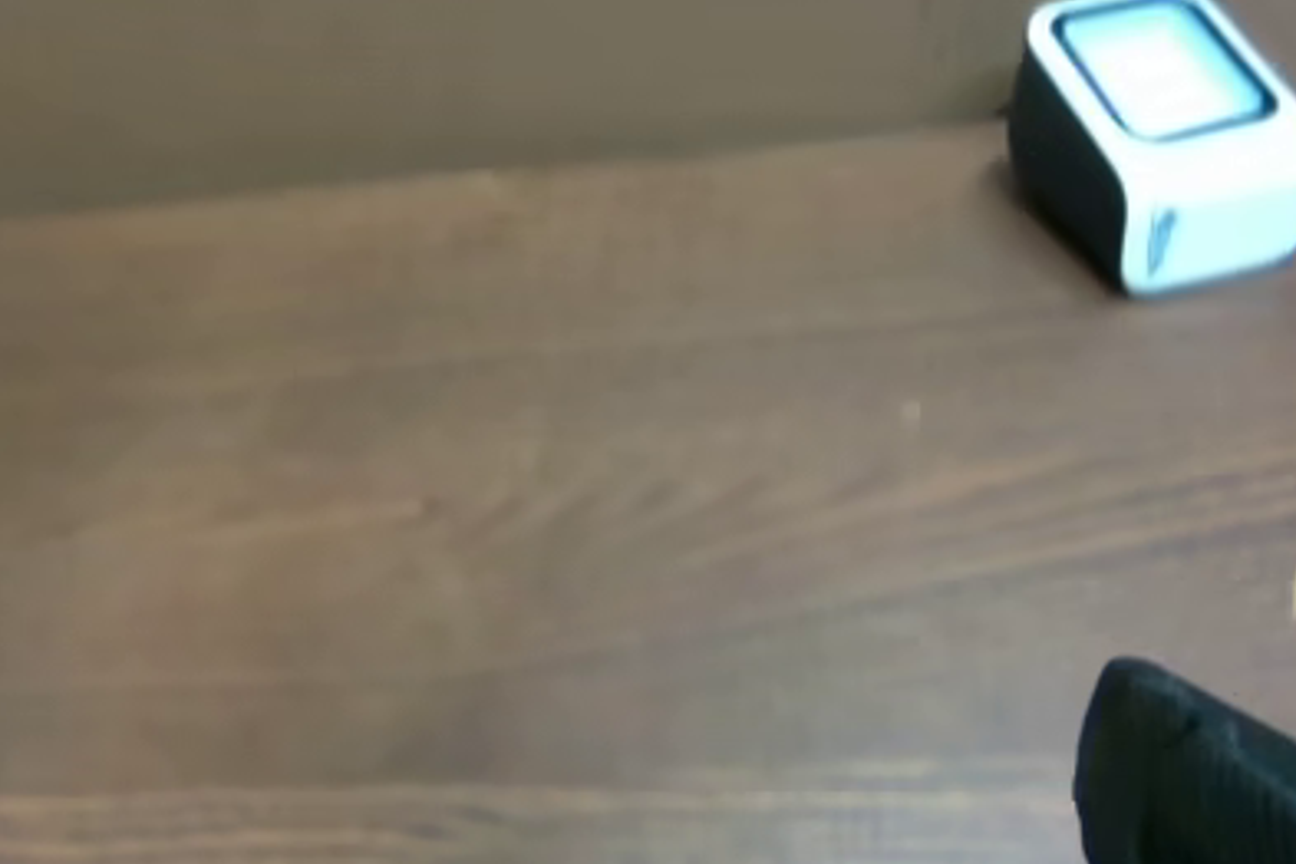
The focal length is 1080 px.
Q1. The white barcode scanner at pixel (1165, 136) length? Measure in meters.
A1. 0.150 meters

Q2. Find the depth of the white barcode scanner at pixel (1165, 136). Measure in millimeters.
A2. 446 millimeters

